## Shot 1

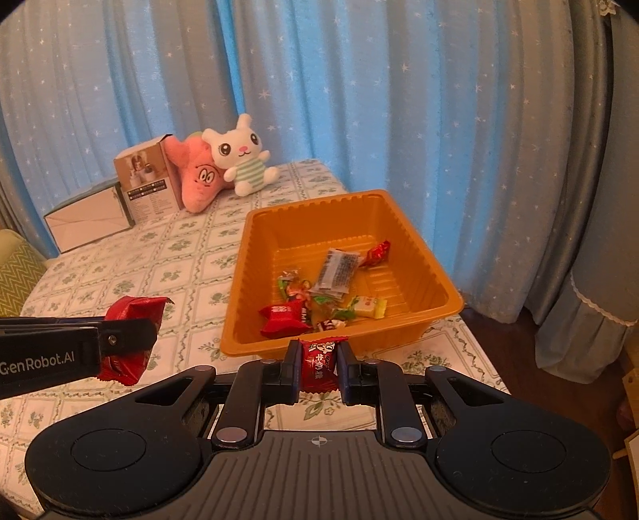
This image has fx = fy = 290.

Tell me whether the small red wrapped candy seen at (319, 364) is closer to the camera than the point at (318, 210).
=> yep
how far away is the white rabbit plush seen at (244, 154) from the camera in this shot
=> 618 millimetres
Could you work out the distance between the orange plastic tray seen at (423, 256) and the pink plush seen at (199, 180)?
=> 548 millimetres
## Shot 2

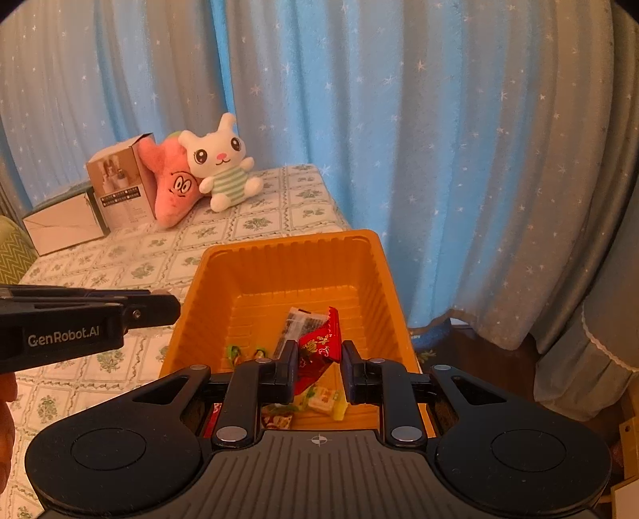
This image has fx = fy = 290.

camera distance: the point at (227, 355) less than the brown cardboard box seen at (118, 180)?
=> yep
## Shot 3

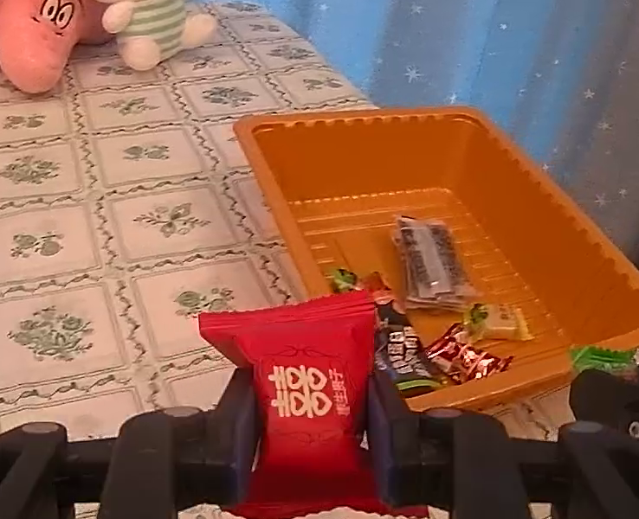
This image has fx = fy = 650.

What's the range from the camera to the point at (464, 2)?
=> 923 millimetres
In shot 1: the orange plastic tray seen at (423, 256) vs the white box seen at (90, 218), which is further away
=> the white box
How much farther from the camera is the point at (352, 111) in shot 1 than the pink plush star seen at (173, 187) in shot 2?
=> 236 millimetres
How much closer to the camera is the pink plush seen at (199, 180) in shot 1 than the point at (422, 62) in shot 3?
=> 374 millimetres
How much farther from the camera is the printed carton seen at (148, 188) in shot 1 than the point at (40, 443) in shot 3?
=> 536 millimetres
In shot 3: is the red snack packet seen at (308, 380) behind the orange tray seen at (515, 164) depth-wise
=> nope
